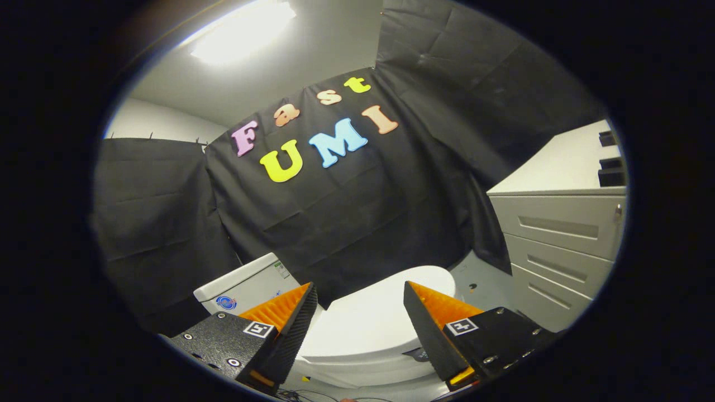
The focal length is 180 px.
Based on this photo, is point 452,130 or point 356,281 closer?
point 452,130

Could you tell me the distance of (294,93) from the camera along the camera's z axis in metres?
1.347

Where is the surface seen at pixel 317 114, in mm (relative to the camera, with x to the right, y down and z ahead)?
(-384, -871, 1302)

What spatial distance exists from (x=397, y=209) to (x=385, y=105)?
974 mm

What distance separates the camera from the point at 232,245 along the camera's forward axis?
3.674 feet

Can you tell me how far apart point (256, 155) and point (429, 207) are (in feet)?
4.826

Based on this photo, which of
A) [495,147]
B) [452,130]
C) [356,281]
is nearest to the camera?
[495,147]

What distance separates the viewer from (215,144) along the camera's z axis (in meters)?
1.258

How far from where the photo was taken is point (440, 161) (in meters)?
1.123

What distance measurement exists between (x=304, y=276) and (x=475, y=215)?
1.337 meters

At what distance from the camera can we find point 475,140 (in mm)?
831

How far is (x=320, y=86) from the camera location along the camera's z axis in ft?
4.409

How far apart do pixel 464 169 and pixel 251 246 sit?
1650 mm

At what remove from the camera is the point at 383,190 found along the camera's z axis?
125.1cm

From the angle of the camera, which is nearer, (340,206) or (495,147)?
(495,147)

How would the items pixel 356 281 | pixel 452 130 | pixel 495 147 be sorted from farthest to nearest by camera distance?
pixel 356 281 → pixel 452 130 → pixel 495 147

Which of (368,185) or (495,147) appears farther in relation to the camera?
(368,185)

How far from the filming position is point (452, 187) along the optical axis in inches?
44.72

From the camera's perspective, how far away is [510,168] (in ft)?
2.323

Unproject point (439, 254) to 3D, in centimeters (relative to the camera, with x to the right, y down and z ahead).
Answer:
(58.0, 43.7, 121.5)

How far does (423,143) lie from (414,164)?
0.624 feet

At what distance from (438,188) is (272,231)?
1.267 meters

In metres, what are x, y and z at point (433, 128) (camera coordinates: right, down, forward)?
(0.465, -0.571, 1.021)
